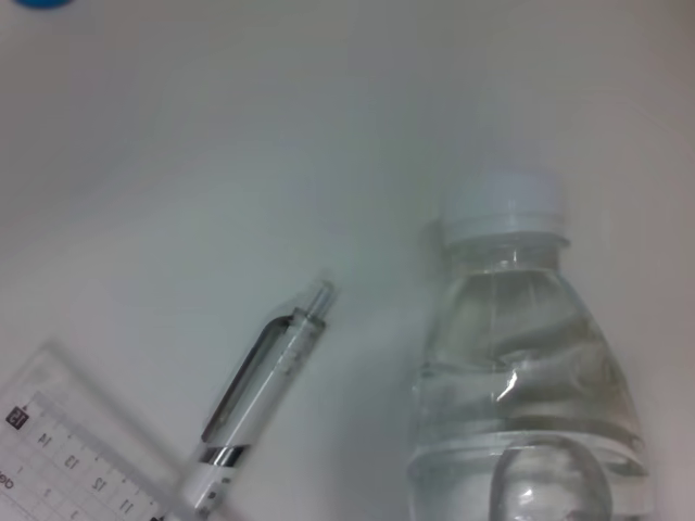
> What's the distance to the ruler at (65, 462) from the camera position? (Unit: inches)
8.1 in from the camera.
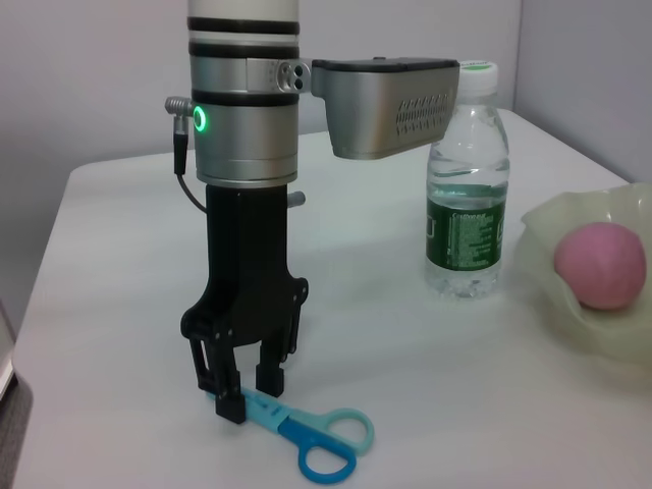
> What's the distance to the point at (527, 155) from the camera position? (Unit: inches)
29.5 in from the camera.
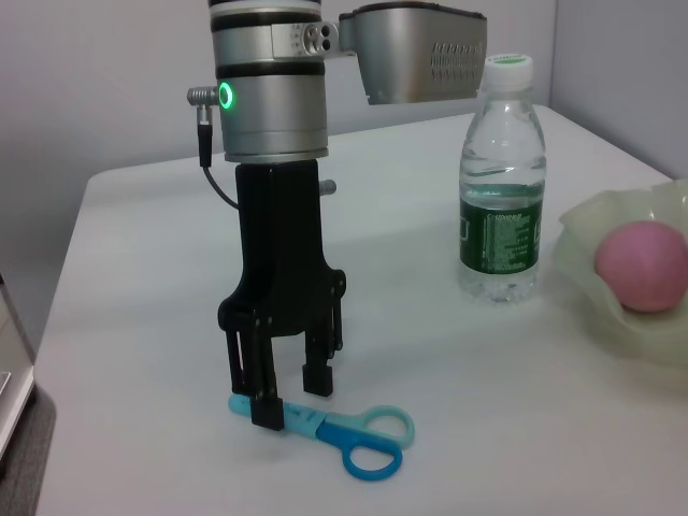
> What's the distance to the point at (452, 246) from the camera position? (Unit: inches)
23.3 in from the camera.
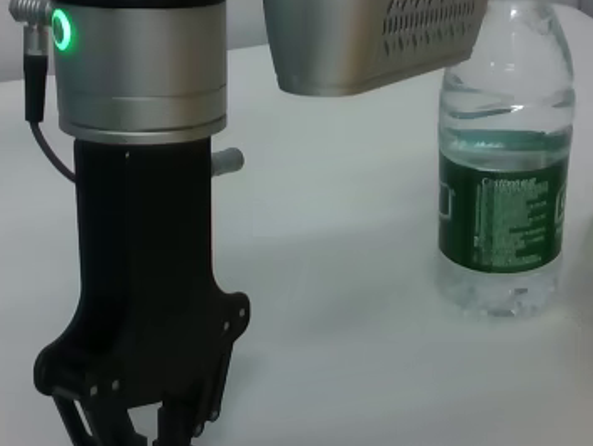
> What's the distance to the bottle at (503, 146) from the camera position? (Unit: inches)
17.9 in from the camera.
